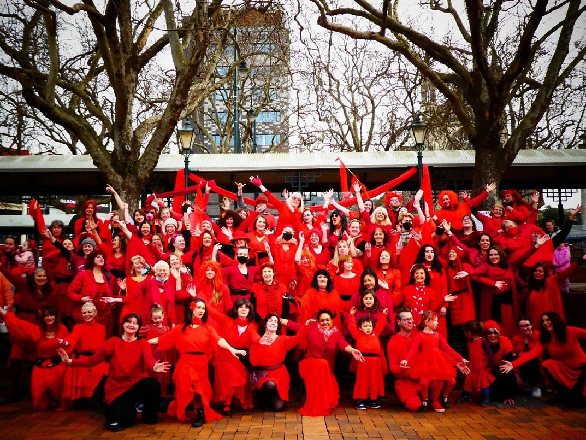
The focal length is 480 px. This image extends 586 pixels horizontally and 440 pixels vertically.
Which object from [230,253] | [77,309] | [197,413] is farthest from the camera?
[230,253]

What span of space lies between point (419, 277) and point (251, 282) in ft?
7.60

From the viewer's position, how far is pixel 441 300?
21.6 ft

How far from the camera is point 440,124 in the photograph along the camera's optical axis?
54.6ft

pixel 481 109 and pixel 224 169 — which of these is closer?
pixel 481 109

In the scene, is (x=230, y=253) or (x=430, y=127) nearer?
(x=230, y=253)

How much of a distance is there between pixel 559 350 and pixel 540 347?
20 cm

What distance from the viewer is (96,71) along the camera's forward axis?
1576cm

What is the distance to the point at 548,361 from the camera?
589 cm

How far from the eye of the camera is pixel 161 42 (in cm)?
1051

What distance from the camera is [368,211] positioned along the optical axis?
878cm

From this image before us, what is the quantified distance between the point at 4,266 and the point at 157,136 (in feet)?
11.8

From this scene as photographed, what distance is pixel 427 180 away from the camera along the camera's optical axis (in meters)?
10.2

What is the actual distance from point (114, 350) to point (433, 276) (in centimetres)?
424

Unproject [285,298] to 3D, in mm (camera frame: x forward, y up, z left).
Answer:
(6412, -1050, 102)

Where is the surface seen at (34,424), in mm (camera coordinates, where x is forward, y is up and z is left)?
(5326, -2287, 2891)

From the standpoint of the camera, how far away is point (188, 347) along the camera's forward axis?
5.55 m

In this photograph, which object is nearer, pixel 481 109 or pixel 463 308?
pixel 463 308

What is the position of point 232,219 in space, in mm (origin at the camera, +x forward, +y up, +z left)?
(8544, 10, 1080)

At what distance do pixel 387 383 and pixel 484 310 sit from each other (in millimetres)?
1744

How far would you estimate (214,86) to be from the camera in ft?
40.3

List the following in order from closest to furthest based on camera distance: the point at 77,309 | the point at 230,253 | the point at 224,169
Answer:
1. the point at 77,309
2. the point at 230,253
3. the point at 224,169

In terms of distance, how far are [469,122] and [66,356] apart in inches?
356
